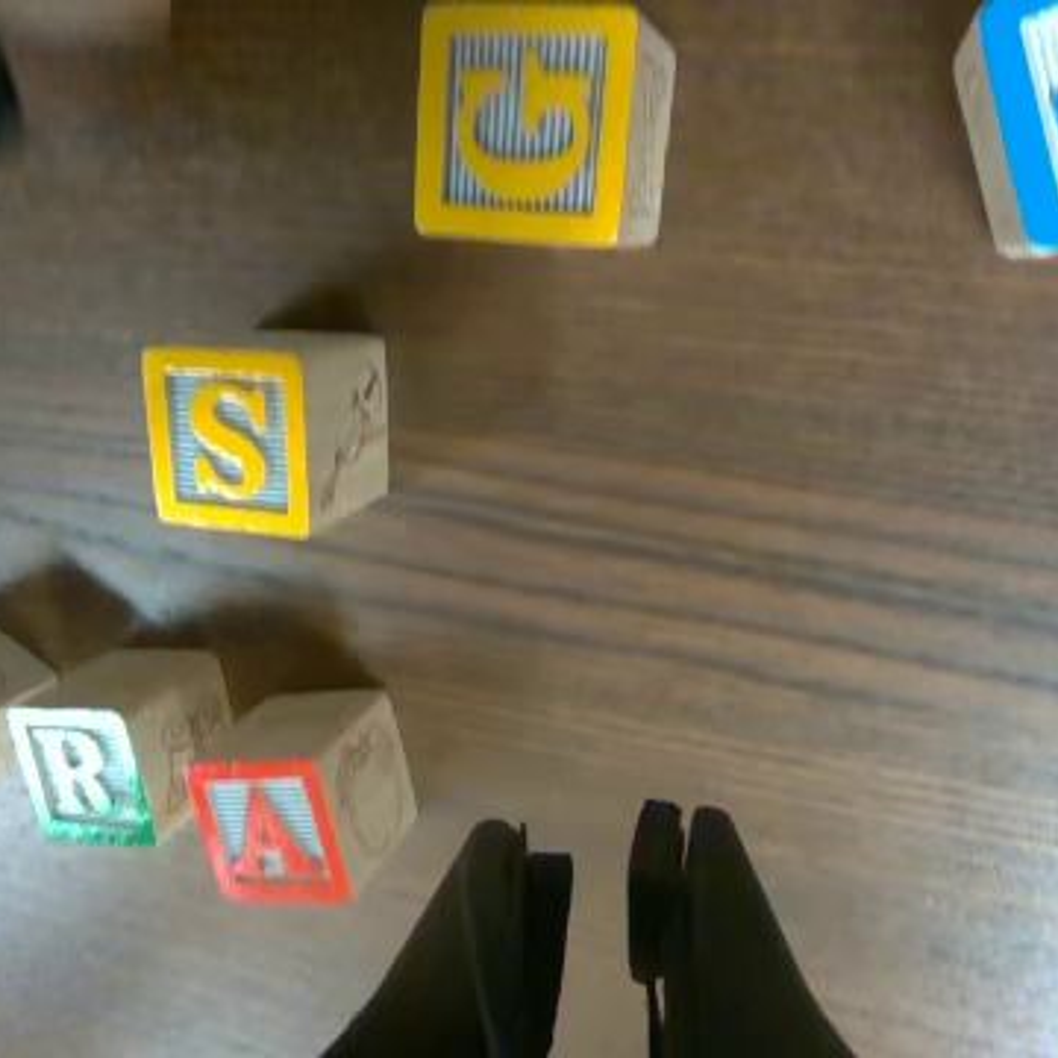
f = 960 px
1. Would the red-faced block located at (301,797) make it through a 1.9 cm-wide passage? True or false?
False.
